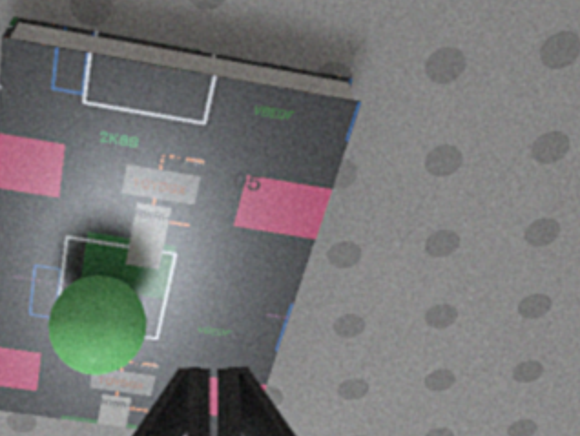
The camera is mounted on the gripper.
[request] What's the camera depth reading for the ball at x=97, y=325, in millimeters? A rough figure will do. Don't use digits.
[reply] Three hundred twenty-four millimetres.
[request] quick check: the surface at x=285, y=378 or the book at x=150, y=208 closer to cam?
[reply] The book at x=150, y=208.
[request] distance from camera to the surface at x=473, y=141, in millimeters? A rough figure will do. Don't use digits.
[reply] Three hundred sixty millimetres.
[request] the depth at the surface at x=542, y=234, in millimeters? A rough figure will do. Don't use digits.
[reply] Three hundred ninety-three millimetres.
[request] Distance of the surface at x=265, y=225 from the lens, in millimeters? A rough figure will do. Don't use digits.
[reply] Three hundred forty-eight millimetres.
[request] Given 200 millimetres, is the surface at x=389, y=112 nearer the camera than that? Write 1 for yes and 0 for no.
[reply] 0
